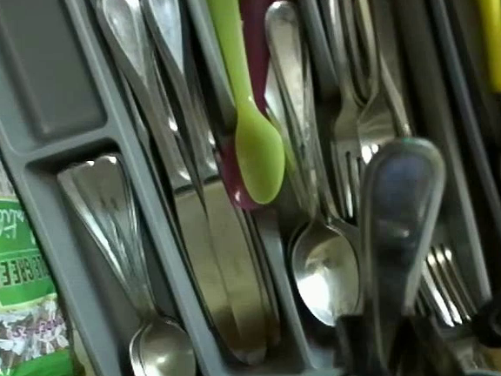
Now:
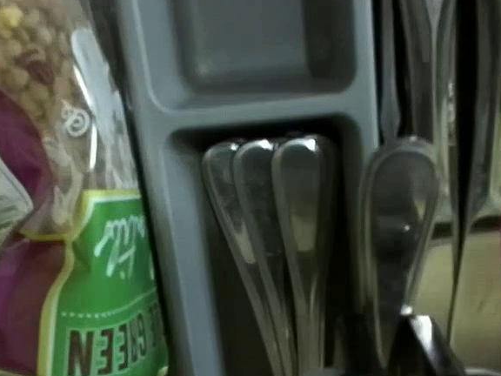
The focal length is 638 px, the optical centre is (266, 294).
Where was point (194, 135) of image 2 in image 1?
[43, 164]
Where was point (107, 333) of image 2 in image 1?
[4, 264]
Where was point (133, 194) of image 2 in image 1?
[11, 199]
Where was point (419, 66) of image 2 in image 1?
[147, 105]
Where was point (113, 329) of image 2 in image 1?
[7, 262]
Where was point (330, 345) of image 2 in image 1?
[152, 268]
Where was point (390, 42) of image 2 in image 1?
[130, 96]
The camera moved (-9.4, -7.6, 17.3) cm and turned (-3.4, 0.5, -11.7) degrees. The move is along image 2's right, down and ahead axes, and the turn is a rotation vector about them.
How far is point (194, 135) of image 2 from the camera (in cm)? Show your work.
Match in image 1: (43, 164)
Lens distortion: small
With the camera's turn undone = (43, 164) rotated by (3.4, -0.5, 11.7) degrees = (69, 80)
Shift in x = 69 - 194 = -125 px
Pixels from centre = 69 - 266 = -197 px
Depth = (focal length * move right - pixels from centre * move ahead) / shift = (638 * (-9.4) - (-197) * 17.3) / (-125) = (-5997.2 - (-3408.1)) / (-125) = -2589.1 / (-125) = 20.7 cm
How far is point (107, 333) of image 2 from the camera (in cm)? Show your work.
Match in image 1: (4, 264)
Lens distortion: small
With the camera's turn undone = (4, 264) rotated by (3.4, -0.5, 11.7) degrees = (11, 172)
Shift in y = 172 - 333 = -161 px
Pixels from centre = 172 - 294 = -122 px
Depth = (focal length * move down - pixels from centre * move ahead) / shift = (638 * (-7.6) - (-122) * 17.3) / (-161) = (-4848.8 - (-2110.6)) / (-161) = -2738.2 / (-161) = 17.0 cm
